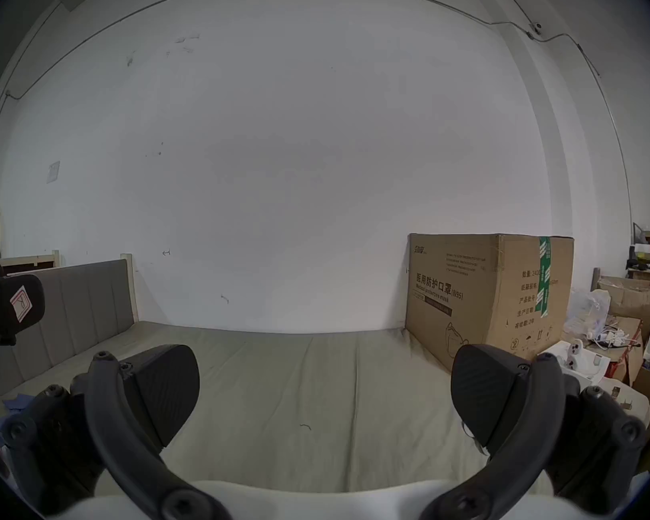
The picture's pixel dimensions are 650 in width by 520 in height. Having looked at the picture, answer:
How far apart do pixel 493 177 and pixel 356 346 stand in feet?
4.21

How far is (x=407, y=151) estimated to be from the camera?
104.8cm

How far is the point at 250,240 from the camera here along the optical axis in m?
1.03

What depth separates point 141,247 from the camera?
0.98m

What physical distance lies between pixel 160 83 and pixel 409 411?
1995mm

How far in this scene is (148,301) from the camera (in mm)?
1013

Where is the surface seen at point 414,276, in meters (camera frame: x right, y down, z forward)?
(0.439, 0.085, 1.061)

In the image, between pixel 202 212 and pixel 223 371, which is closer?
pixel 223 371

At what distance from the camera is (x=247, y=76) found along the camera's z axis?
3.039 feet

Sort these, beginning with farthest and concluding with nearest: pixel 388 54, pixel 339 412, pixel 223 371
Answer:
pixel 388 54
pixel 223 371
pixel 339 412

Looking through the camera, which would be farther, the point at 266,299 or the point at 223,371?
the point at 266,299

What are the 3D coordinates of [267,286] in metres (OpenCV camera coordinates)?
(-0.276, 0.128, 1.062)

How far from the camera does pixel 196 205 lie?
0.99 metres

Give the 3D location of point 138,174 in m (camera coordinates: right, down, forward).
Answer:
(-1.060, -0.456, 0.931)

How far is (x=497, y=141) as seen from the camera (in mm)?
1085

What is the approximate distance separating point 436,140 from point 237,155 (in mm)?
1080

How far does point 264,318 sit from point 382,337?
578 mm

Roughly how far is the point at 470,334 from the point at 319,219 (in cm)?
79.1

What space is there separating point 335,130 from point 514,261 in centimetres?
96.4

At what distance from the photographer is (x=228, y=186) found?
994 millimetres

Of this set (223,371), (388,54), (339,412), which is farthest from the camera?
(388,54)

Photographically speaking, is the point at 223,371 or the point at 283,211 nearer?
the point at 223,371

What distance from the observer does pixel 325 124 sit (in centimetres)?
99.9
